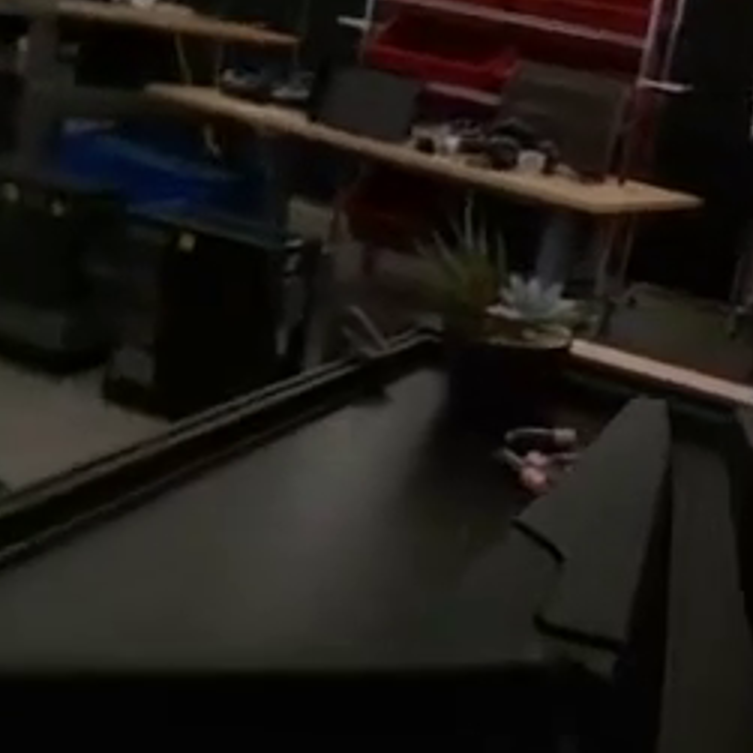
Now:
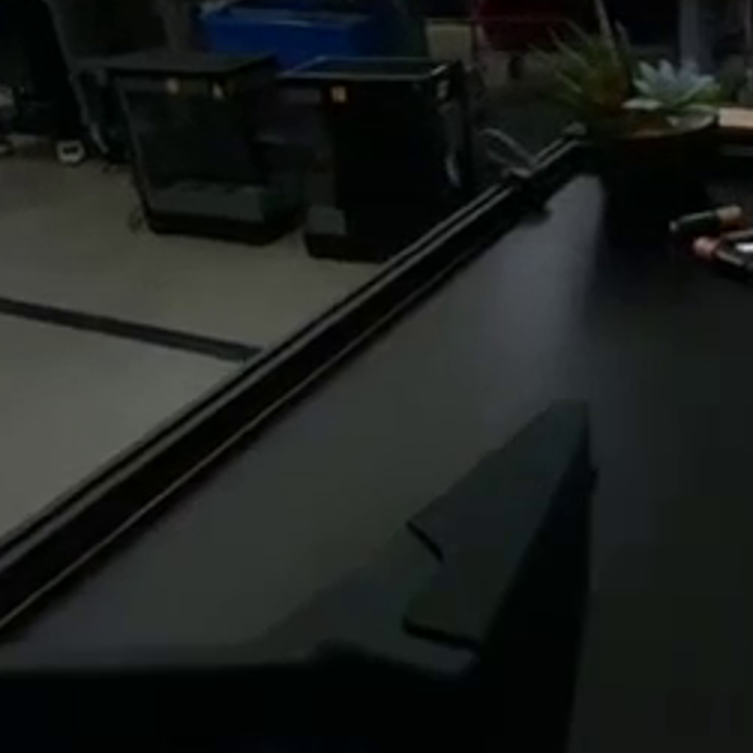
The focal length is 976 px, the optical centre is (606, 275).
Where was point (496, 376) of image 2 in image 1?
[300, 546]
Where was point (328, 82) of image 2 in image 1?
[178, 228]
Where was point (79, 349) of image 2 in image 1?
out of view
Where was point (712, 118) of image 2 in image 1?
[566, 342]
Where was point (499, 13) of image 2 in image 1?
[366, 206]
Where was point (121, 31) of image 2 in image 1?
out of view
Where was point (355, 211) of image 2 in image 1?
[166, 362]
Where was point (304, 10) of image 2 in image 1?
[172, 154]
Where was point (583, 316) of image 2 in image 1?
[402, 504]
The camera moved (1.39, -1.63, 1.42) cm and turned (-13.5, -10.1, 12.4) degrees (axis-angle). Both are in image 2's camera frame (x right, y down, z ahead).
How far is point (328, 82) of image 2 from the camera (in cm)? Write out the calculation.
In image 1: (178, 228)
Lens distortion: small
Corrected for the turn = (178, 228) rotated by (13.5, 10.1, -12.4) degrees = (336, 76)
Parallax in x = 336 - 328 = 8 px, too small to triangulate
Depth: about 250.0 cm
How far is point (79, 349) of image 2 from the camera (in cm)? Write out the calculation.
In image 1: out of view, so can't triangulate
Depth: about 229.8 cm
